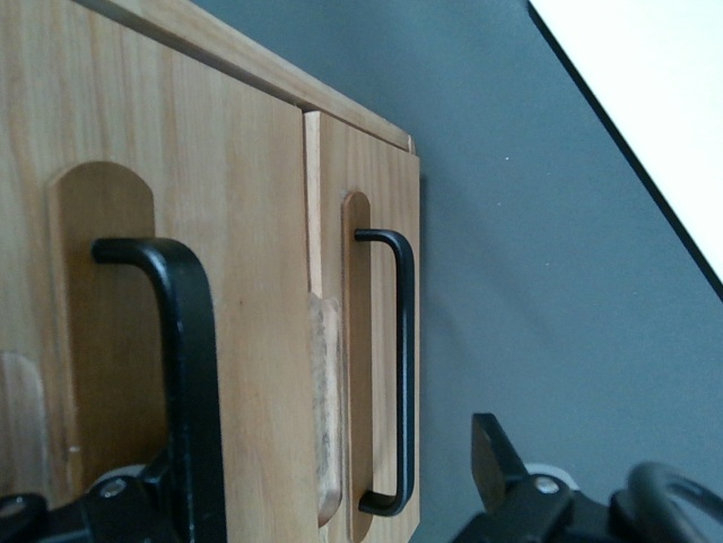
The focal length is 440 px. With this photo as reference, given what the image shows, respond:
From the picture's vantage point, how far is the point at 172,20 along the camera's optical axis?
0.14 metres

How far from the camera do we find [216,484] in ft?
0.39

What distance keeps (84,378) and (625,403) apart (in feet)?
1.11

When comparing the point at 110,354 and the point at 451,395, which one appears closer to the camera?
the point at 110,354

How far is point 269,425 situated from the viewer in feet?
0.64

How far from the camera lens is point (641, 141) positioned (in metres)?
0.29

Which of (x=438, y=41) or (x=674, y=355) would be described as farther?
(x=438, y=41)

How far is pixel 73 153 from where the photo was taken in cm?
11.7

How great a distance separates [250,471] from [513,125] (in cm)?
29.5

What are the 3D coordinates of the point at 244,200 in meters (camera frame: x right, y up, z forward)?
(-0.051, 0.029, 0.180)

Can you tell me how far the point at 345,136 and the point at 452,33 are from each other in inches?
6.83

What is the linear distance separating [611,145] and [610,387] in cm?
17.5

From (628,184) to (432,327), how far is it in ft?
0.60

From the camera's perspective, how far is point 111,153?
12.6 centimetres

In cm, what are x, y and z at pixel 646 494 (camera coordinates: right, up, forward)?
(5.8, -4.7, 9.0)

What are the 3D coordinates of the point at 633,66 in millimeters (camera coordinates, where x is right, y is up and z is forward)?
(180, 139, 291)

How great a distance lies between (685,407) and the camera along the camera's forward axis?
0.30m

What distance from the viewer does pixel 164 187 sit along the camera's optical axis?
0.469 ft

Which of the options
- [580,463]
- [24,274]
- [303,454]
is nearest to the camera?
[24,274]

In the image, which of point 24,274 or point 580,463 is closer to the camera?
point 24,274

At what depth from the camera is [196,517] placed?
11.0 centimetres

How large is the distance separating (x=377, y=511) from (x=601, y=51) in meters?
0.34

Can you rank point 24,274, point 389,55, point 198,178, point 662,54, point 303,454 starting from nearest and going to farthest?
point 24,274
point 198,178
point 303,454
point 662,54
point 389,55
